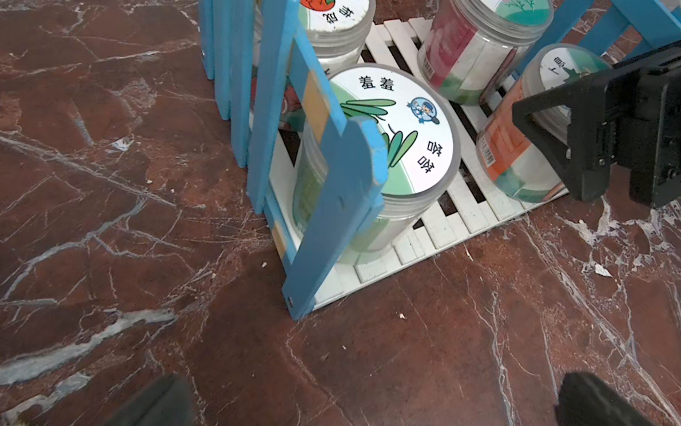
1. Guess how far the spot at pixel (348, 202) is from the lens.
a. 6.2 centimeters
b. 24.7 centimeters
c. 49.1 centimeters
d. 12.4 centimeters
d
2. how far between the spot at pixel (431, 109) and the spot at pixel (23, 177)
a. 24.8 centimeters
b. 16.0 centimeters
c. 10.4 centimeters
a
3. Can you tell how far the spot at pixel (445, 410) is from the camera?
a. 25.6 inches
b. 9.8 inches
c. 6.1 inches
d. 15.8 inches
b
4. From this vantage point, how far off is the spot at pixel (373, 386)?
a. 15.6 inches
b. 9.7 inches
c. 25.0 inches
b
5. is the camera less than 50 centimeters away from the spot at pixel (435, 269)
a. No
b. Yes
b
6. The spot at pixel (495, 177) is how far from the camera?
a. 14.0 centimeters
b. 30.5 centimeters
b
